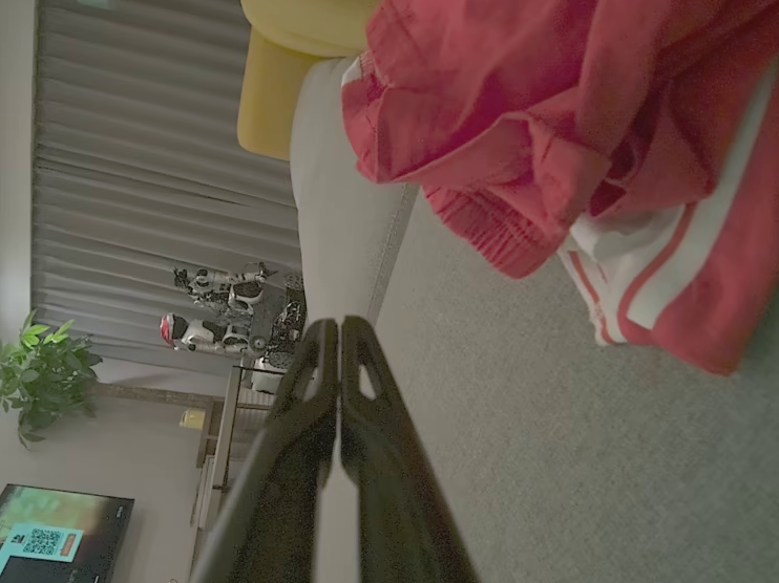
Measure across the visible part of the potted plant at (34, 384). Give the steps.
Actual size ≈ 70.6 cm
Opposite edges: (3, 408), (89, 343)
Size in the image = √((89 − 3)² + (408 − 343)²) = 108 px
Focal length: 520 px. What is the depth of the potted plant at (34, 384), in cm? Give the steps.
Distance from the camera = focal length × actual size ÷ size in the image = 520 × 70.6 ÷ 108 = 339.9 cm
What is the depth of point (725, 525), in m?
0.14
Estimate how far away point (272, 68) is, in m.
2.70
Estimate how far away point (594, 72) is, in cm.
12.0
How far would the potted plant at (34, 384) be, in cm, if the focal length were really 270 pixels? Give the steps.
Distance from the camera = focal length × actual size ÷ size in the image = 270 × 70.6 ÷ 108 = 176.5 cm
